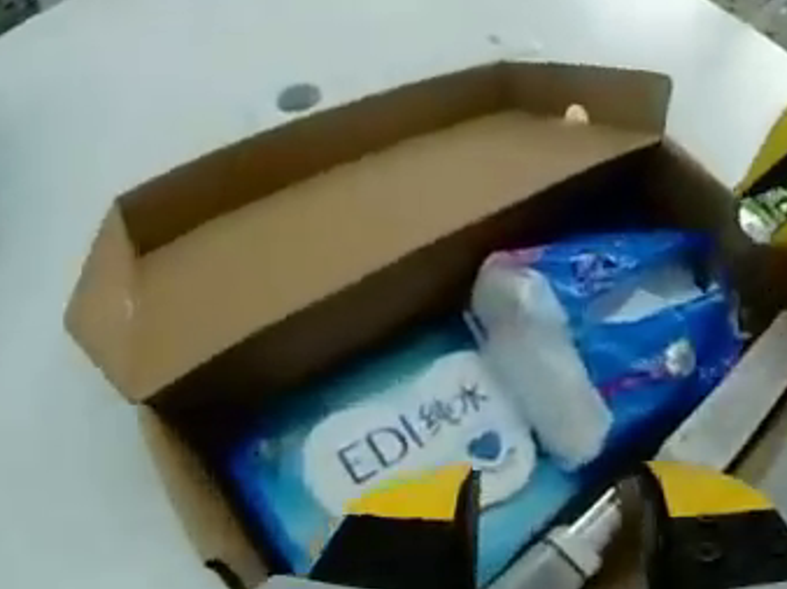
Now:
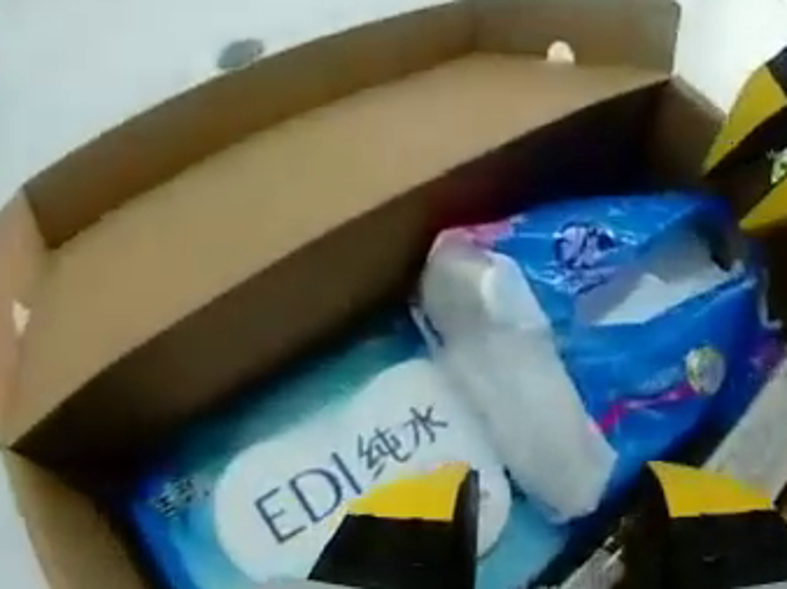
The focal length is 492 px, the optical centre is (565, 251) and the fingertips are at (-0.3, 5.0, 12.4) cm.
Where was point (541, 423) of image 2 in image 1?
[559, 395]
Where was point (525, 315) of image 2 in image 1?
[550, 315]
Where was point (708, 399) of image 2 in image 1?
[683, 379]
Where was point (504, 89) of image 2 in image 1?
[531, 144]
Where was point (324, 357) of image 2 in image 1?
[394, 345]
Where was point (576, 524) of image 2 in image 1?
[584, 472]
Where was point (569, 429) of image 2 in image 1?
[580, 398]
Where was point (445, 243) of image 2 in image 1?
[493, 262]
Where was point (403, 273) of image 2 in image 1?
[458, 284]
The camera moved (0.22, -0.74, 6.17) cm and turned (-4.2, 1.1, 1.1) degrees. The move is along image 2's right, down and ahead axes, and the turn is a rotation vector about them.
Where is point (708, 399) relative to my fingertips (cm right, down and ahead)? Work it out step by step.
Same point in image 1: (683, 379)
Lens distortion: small
With the camera's turn undone = (683, 379) rotated by (4.2, -1.1, -1.1) degrees = (673, 339)
Disparity in y = 339 - 399 = -60 px
Pixels from centre = 339 - 251 = 88 px
Depth = (focal length * move down - pixels from centre * move ahead) / disparity = (492 * (-0.74) - 88 * 6.17) / (-60) = (-364.08 - 542.96) / (-60) = -907.04 / (-60) = 15.1 cm
Right of the camera: about 4.7 cm
Down from the camera: about 4.8 cm
Offset = (right, down, depth) - fingertips = (4.7, 4.8, 15.1) - (-0.3, 5.0, 12.4) = (5.0, -0.2, 2.7) cm
Between the fingers? no
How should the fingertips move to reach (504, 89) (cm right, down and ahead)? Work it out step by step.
Same point in image 1: (531, 144)
Lens distortion: too large to triangulate
Depth by eye: about 21.7 cm
Right of the camera: about -2.8 cm
Down from the camera: about -7.5 cm
Offset = (right, down, depth) - fingertips = (-2.8, -7.5, 21.7) - (-0.3, 5.0, 12.4) = (-2.5, -12.5, 9.3) cm
Between the fingers? no
